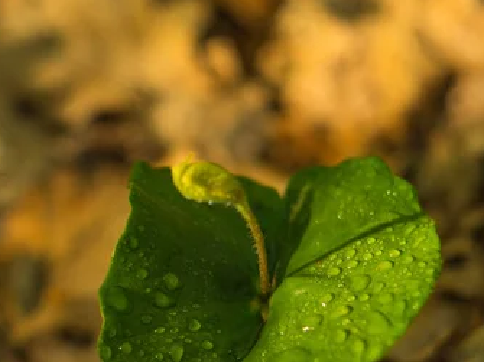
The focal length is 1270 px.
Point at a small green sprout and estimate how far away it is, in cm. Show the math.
Position in the image: (257, 290)
Edges: (101, 356), (428, 218)
Size in the image = √((428 − 101)² + (356 − 218)²) = 355 px
True size ≈ 4.7 cm
Distance from the camera = focal length × true size ÷ size in the image = 1270 × 4.7 ÷ 355 = 16.8 cm
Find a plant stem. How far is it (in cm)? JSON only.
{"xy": [265, 293], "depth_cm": 17.5}
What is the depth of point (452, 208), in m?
0.23
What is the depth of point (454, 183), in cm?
23.3
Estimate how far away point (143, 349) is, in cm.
16.4
